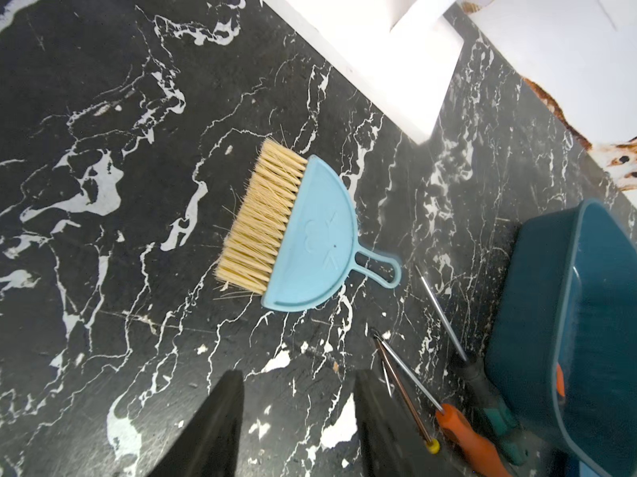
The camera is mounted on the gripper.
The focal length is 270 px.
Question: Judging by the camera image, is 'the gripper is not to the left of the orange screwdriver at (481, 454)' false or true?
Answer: False

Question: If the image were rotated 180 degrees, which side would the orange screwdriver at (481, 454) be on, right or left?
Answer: Left

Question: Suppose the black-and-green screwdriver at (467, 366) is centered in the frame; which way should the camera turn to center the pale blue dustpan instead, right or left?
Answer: Left

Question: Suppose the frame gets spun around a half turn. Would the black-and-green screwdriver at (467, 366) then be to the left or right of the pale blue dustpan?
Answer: Left

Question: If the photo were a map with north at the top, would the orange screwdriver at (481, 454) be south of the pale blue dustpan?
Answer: Yes

